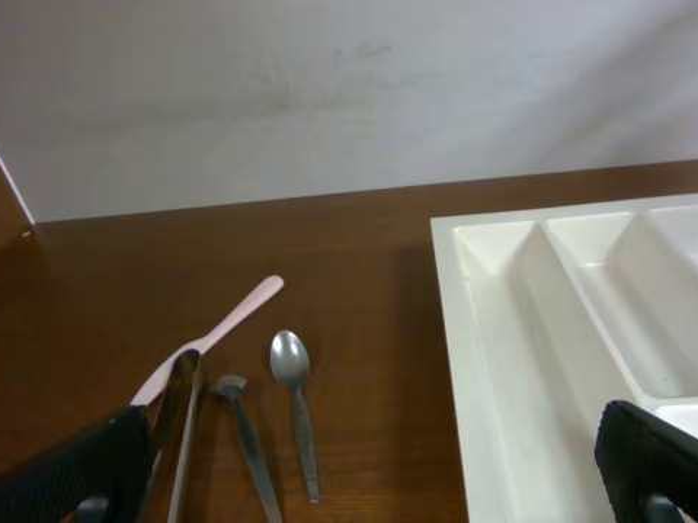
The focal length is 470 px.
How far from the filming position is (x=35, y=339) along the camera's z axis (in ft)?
1.47

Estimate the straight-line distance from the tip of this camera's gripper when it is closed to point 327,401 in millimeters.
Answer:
238

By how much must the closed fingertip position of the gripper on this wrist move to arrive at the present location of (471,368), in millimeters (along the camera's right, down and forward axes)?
(63, 25, 162)

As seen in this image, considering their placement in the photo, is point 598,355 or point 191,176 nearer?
point 598,355

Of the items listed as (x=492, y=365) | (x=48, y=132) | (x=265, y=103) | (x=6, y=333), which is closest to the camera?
(x=492, y=365)

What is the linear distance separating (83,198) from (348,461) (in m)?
0.57

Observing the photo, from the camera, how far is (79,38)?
564mm

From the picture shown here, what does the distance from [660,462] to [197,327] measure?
0.40 meters

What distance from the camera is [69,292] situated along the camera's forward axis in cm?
51.4

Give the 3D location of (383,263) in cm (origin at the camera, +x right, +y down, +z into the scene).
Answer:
(3.4, 0.2, 46.2)

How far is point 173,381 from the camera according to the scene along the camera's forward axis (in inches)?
14.39

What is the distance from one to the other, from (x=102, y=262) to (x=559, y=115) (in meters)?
0.56

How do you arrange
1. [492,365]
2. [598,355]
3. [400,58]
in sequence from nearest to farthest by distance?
[598,355], [492,365], [400,58]

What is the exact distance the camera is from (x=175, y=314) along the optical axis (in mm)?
446

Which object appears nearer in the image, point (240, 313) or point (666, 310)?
point (666, 310)

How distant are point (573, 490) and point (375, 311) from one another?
20.1 centimetres

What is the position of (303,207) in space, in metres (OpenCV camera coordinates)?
(-0.057, -0.069, 0.609)

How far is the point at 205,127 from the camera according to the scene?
601 mm

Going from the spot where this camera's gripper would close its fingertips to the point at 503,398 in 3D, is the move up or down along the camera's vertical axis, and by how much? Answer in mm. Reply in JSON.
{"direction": "down", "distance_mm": 56}

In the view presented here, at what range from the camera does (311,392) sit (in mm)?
334

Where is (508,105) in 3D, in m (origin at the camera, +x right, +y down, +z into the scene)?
(0.188, -0.184, 0.544)

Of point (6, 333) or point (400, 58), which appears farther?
point (400, 58)

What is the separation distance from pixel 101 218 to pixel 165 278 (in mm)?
246

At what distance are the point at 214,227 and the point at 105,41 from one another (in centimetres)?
24.5

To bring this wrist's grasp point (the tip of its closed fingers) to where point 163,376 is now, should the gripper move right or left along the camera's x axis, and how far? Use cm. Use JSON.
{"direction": "left", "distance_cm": 14.7}

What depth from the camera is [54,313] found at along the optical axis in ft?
1.58

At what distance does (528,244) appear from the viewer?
39.8 centimetres
